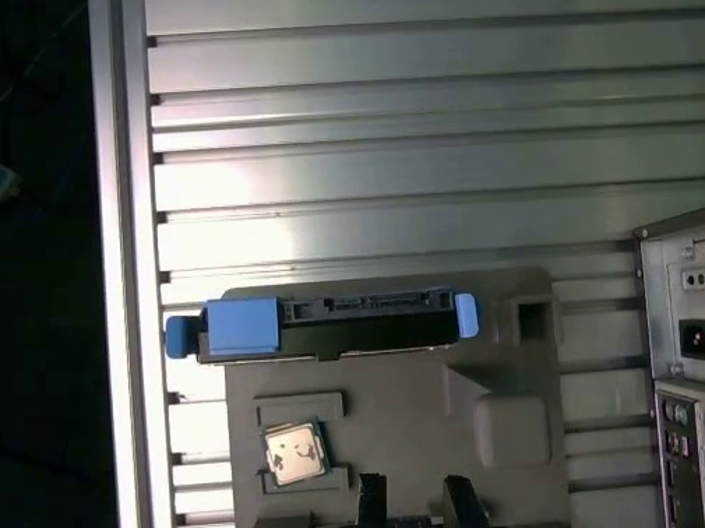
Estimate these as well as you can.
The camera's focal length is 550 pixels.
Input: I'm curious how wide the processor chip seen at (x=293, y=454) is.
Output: 1.4 in
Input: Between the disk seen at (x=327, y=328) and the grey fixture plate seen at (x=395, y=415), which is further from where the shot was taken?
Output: The grey fixture plate
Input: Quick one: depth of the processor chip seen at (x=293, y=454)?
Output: 13.5 in
